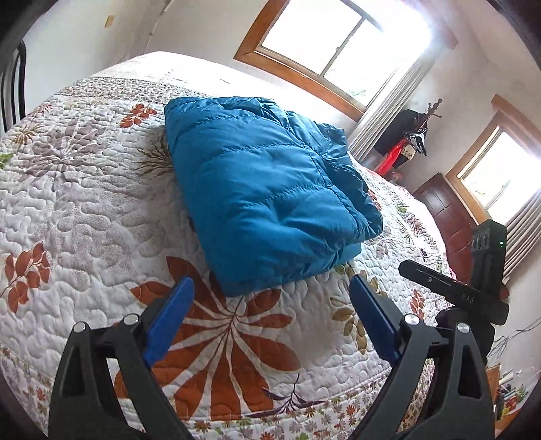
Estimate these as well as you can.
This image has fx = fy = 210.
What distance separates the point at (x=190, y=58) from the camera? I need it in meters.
0.767 m
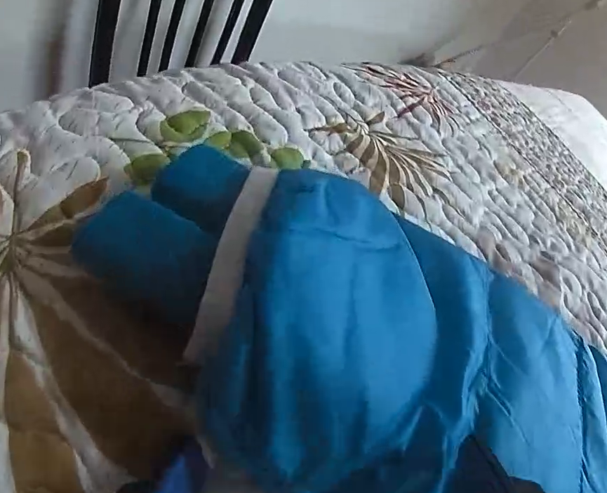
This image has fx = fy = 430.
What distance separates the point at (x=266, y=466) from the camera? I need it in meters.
0.100 m
